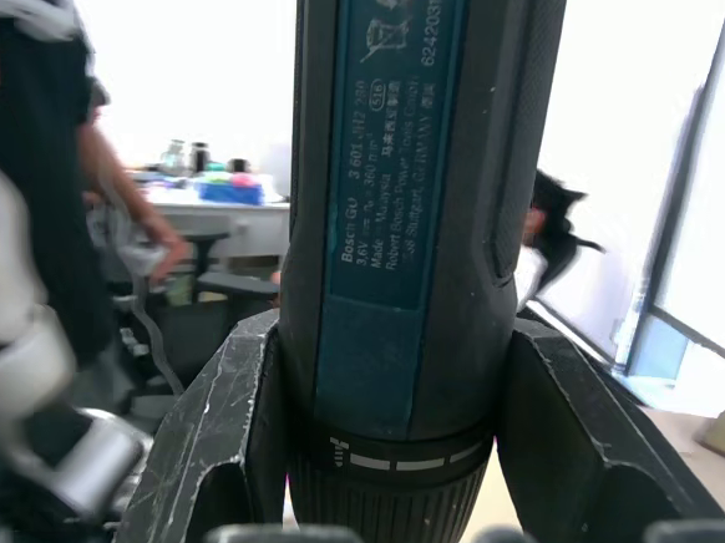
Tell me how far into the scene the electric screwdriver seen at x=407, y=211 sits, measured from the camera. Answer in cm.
6.1 cm
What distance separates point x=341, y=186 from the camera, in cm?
6.2 cm
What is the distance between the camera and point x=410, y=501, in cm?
7.8 cm
